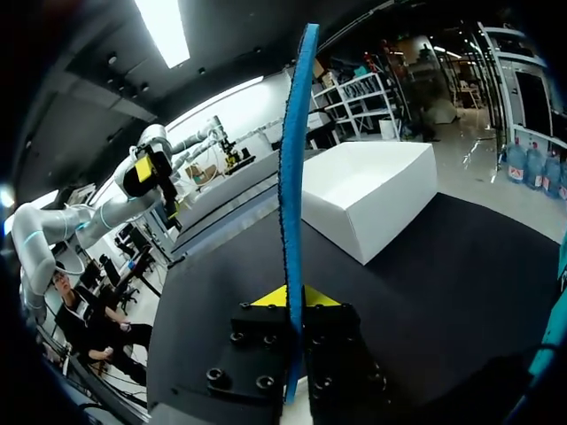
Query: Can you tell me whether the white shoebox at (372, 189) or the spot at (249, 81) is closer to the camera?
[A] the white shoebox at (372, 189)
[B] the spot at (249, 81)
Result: [A]
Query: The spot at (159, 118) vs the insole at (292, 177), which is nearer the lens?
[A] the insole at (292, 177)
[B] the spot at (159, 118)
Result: [A]
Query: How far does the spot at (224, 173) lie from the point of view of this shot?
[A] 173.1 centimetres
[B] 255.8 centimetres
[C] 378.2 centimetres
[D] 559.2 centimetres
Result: [C]
